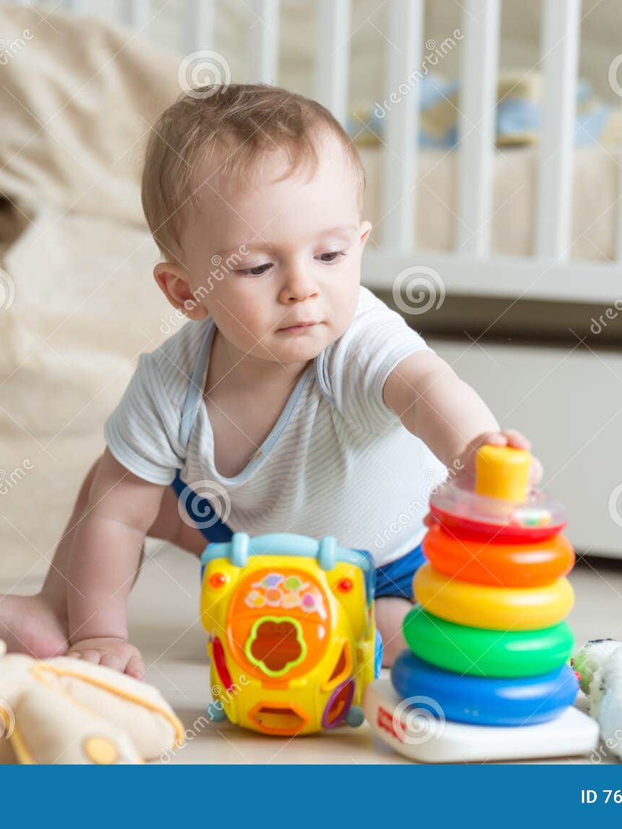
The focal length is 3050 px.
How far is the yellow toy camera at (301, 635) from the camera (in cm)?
218.8
